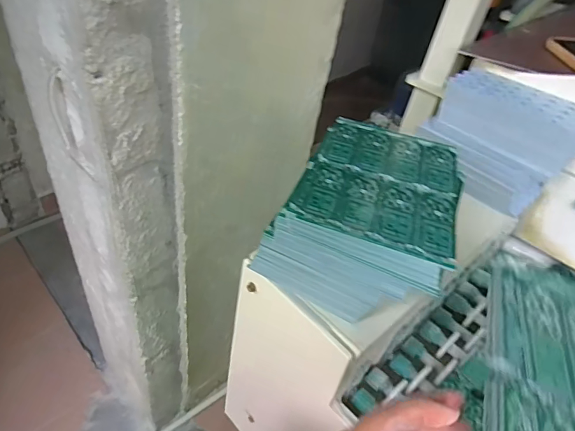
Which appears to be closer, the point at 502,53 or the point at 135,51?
the point at 135,51

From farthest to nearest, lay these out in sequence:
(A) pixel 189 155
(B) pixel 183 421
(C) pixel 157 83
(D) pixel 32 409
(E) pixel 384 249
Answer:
(D) pixel 32 409 → (B) pixel 183 421 → (A) pixel 189 155 → (C) pixel 157 83 → (E) pixel 384 249

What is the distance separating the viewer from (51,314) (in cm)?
196.5

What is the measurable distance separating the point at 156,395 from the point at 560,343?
3.620 ft

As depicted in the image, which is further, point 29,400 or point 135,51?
point 29,400

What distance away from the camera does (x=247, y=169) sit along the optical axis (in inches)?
31.96

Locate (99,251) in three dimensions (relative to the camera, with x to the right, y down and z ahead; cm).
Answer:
(-38.5, 7.3, 79.8)

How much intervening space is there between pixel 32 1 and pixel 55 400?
1.982 meters

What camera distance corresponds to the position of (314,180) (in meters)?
0.374

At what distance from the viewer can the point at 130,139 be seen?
21.86 inches

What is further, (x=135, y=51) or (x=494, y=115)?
(x=494, y=115)

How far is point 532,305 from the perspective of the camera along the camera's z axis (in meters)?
0.310

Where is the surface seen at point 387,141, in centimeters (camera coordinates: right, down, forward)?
(9.6, -7.4, 44.4)

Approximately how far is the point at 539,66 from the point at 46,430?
2208 mm

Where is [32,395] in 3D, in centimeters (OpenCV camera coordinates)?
(-122.9, 87.3, 182.0)

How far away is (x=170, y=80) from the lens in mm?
549

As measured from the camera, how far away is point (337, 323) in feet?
1.374

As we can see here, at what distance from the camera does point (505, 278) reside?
320mm

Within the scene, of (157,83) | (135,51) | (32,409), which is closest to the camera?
(135,51)

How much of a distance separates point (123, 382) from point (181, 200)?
893mm

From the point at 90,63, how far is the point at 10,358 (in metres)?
1.999

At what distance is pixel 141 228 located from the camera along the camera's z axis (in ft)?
2.248

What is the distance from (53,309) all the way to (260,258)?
1977 mm
